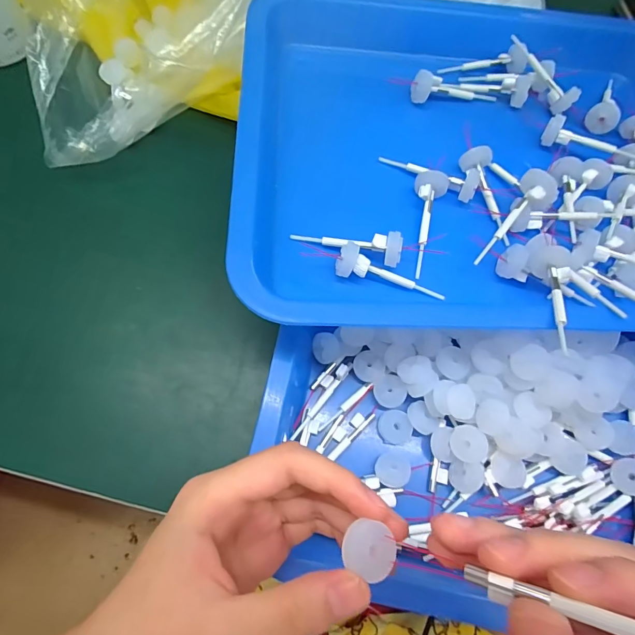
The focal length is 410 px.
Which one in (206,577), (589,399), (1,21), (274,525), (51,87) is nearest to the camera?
(206,577)

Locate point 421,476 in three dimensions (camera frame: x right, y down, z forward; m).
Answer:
(0.066, 0.100, 0.260)

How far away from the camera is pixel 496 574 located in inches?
4.84

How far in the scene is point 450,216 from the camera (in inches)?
10.51

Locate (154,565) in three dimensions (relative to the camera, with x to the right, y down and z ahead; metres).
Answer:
(-0.062, 0.095, 0.157)

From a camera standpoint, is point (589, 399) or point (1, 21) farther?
point (1, 21)

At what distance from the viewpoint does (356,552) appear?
0.490 feet

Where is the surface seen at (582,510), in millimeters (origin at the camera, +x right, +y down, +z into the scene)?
(152, 111, 237)

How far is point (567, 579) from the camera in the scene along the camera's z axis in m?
0.114

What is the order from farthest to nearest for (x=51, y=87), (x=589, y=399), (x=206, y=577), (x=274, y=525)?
(x=51, y=87) > (x=589, y=399) > (x=274, y=525) > (x=206, y=577)

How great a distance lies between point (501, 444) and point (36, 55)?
0.405 metres

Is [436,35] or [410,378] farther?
[436,35]

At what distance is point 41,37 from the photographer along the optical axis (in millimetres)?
289

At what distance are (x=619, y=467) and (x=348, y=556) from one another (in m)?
0.201

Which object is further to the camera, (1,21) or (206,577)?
(1,21)

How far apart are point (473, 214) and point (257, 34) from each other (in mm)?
189

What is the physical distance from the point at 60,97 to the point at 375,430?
0.336 meters

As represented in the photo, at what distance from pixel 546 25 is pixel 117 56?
344 mm

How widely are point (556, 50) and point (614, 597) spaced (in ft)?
1.188

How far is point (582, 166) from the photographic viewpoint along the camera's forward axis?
0.903ft

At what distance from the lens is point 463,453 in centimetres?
24.6

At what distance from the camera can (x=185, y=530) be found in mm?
158

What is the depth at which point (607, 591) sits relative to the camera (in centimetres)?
10.9
